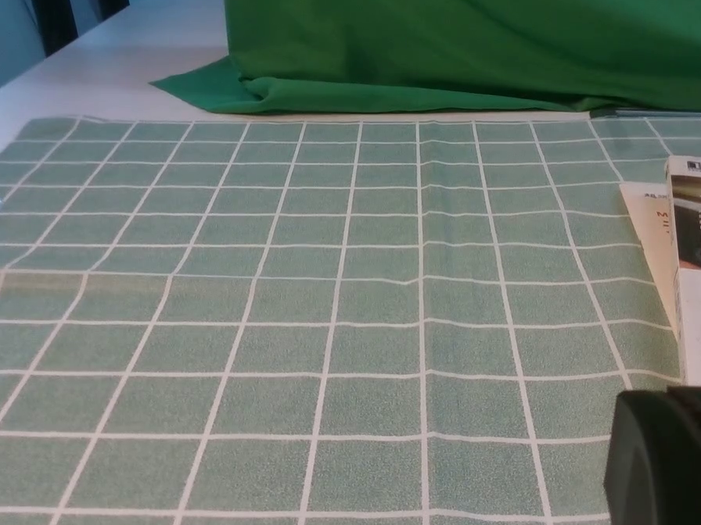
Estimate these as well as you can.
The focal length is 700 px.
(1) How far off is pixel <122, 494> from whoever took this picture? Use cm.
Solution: 27.1cm
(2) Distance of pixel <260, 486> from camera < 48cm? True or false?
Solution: True
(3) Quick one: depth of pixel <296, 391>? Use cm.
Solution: 31.3cm
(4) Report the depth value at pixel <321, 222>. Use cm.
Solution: 43.2cm
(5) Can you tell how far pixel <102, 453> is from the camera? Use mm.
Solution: 288mm
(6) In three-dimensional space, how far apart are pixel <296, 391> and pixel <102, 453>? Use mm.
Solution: 81mm
